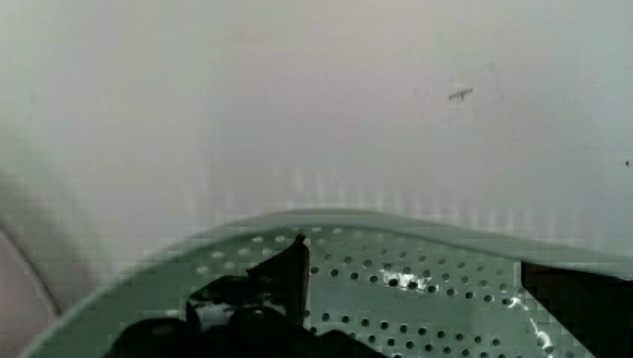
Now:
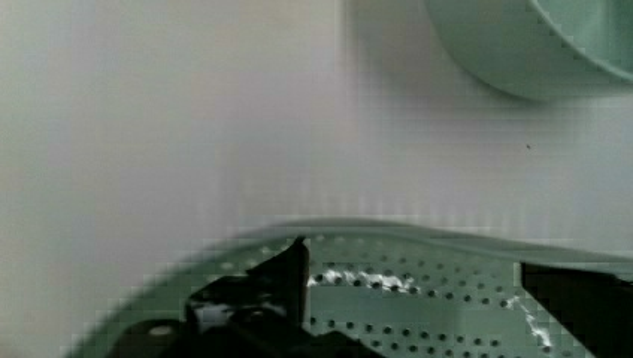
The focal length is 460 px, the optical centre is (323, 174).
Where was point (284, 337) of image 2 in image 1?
on the gripper
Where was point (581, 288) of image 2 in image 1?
on the gripper
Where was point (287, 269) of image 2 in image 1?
on the gripper
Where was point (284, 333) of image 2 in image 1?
on the gripper
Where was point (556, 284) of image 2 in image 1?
on the gripper
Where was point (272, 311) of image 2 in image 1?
on the gripper
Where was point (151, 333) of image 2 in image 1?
on the gripper
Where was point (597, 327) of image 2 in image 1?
on the gripper
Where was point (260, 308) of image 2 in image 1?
on the gripper
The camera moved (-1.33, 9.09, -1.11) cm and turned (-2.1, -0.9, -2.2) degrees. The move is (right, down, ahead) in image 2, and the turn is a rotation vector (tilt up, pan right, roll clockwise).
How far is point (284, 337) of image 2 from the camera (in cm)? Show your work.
Match in image 1: it moves with the camera, so can't triangulate
Depth by eye ~ 9.3 cm
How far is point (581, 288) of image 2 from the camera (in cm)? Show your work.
Match in image 1: it moves with the camera, so can't triangulate
Depth by eye ~ 13.6 cm
